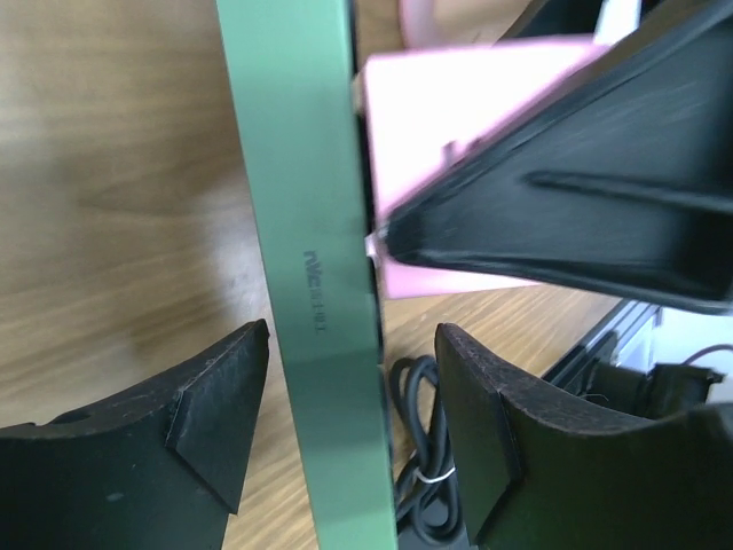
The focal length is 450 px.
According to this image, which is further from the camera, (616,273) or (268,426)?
(268,426)

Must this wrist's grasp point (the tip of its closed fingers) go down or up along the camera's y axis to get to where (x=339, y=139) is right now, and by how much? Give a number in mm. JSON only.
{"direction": "up", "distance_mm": 49}

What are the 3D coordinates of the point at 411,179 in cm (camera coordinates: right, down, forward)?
(1.0, -2.4, 10.5)

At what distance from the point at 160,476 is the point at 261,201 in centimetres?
6.2

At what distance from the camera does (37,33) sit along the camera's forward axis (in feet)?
0.46

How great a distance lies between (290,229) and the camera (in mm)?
111

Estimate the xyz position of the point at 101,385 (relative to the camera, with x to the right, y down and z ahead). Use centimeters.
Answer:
(-10.2, 3.9, 16.8)

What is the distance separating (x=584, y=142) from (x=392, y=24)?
19.1cm

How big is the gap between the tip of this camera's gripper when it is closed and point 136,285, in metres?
0.09

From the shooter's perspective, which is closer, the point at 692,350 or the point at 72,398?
the point at 72,398

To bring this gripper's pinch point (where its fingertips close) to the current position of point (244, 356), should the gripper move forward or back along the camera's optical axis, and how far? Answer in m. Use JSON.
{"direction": "back", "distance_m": 0.024}

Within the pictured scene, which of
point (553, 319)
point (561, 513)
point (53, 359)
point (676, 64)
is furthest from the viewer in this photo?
point (553, 319)

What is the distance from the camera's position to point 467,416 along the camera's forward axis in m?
0.11

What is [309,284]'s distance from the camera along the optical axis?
117 millimetres

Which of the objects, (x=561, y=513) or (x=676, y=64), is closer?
(x=561, y=513)

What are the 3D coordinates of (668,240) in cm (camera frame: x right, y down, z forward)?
(6.7, -0.9, 9.9)

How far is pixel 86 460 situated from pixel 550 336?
465 millimetres

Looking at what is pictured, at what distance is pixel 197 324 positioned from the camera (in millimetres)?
191

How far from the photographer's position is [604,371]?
52.9 cm

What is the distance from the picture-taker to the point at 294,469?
243 millimetres

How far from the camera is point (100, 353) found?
0.546 feet

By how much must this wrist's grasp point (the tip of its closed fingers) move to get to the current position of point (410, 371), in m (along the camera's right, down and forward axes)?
(0.030, 0.038, 0.121)

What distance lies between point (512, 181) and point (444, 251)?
21 millimetres

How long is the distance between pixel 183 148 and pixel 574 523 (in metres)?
0.18

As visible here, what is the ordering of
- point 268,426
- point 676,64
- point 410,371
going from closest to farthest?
1. point 676,64
2. point 268,426
3. point 410,371

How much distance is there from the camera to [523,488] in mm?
70

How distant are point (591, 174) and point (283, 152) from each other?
6.8 centimetres
